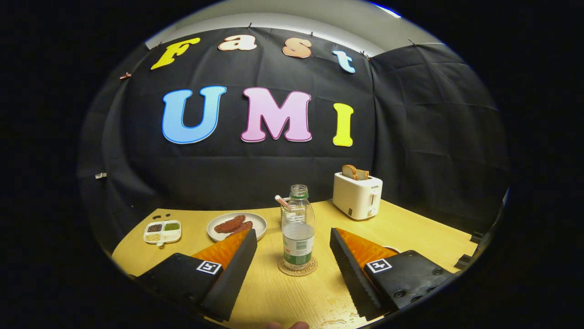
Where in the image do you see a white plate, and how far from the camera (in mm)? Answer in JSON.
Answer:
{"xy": [237, 225], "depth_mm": 448}

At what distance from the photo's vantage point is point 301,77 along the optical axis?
691 mm

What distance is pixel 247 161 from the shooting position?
2.084ft

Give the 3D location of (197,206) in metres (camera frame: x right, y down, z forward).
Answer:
(-0.459, 0.193, 0.569)

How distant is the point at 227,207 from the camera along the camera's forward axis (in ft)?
2.049

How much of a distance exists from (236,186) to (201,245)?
35.5 cm

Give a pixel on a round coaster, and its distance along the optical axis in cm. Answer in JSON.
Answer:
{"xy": [297, 268], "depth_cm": 26.2}

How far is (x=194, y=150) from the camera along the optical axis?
0.530 meters

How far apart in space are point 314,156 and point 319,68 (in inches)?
26.00

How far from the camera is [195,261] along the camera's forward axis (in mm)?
62

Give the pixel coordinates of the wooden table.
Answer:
[424,229]

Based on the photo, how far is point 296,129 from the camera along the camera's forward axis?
28.23 inches

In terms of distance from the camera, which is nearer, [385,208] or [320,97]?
[385,208]

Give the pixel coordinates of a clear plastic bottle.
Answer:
(298,229)

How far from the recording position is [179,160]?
50.4 centimetres

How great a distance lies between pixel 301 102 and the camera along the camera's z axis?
70.7 centimetres

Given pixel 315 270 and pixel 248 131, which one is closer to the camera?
pixel 315 270

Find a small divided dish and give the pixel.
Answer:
(162, 231)

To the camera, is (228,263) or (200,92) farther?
(200,92)

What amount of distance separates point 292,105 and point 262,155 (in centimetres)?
32.8

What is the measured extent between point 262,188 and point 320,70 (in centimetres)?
88.6

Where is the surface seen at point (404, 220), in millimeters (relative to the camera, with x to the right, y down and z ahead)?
(435, 231, 458)

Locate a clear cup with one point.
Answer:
(286, 211)
